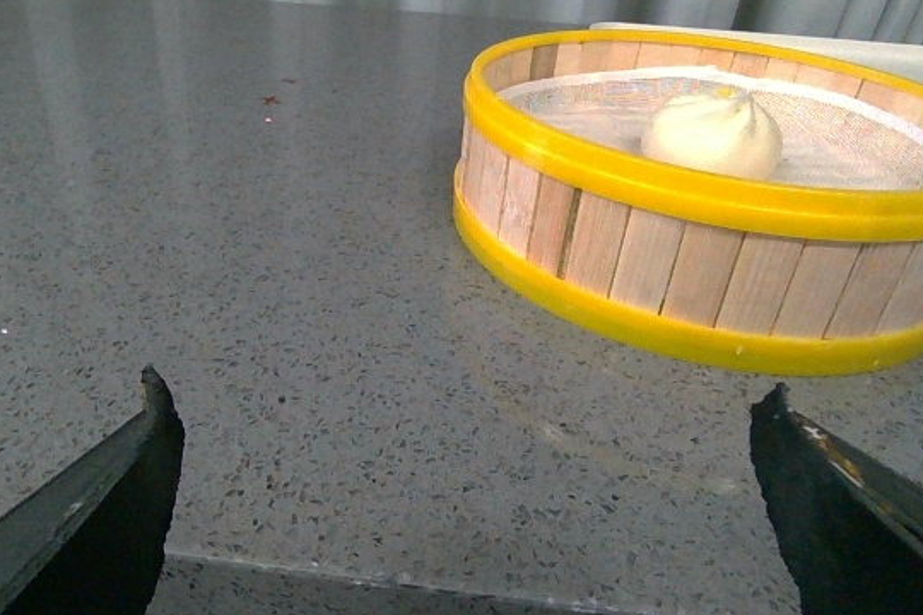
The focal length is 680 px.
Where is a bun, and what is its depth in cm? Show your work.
Location: (711, 132)
Opposite edges: (653, 116), (782, 142)
Apparent size = √((782 - 653)² + (142 - 116)²) = 132 px
Real size ≈ 5.4 cm
Depth = focal length · real size / apparent size = 680 · 5.4 / 132 = 27.8 cm
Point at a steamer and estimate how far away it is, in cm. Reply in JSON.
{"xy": [708, 210], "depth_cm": 20.6}
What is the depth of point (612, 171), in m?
0.217
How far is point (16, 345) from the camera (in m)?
0.227
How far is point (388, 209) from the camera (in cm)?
32.8
